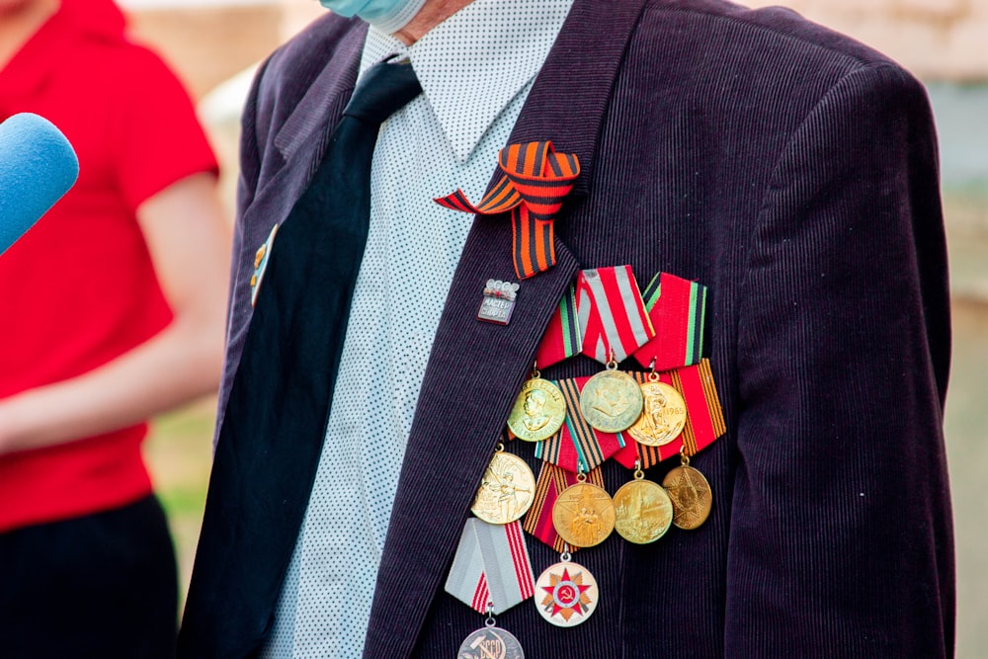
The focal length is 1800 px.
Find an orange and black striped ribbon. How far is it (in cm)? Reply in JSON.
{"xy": [527, 201], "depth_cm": 92.4}
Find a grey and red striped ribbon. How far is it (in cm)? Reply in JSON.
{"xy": [491, 567], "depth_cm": 91.2}
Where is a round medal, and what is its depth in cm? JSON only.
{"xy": [504, 490], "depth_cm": 91.7}
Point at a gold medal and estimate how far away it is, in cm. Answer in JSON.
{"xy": [642, 510], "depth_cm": 90.1}
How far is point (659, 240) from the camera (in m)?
0.91
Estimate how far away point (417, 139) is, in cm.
100.3
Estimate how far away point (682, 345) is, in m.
0.90
